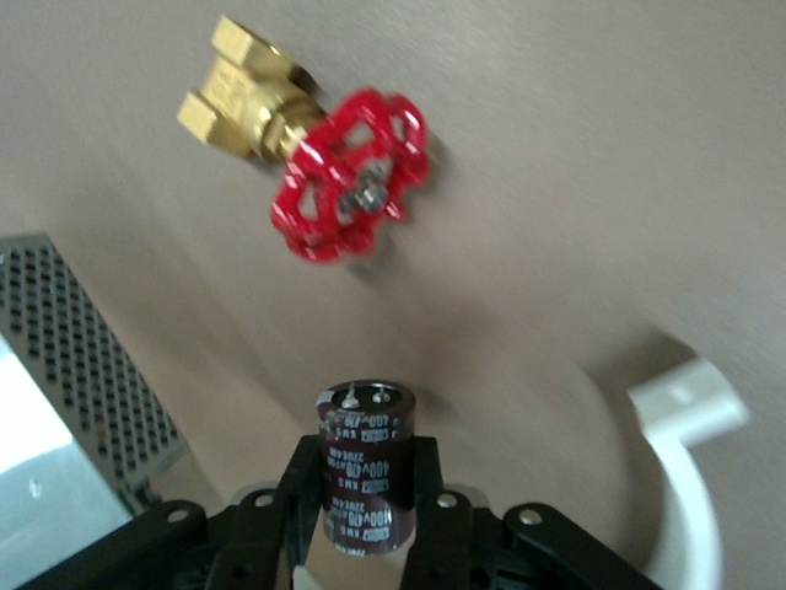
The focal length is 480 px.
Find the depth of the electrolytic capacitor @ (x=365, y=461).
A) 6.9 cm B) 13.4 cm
B)
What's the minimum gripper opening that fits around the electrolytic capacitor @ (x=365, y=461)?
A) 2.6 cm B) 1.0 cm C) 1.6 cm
A)
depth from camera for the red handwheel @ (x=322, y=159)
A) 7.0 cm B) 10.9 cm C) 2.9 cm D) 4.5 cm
B)
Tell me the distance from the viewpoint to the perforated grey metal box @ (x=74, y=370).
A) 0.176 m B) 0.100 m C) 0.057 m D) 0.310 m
A)
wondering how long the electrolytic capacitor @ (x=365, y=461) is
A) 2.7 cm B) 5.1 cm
B)
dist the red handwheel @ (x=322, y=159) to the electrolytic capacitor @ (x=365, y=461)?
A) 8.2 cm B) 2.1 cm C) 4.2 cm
A)
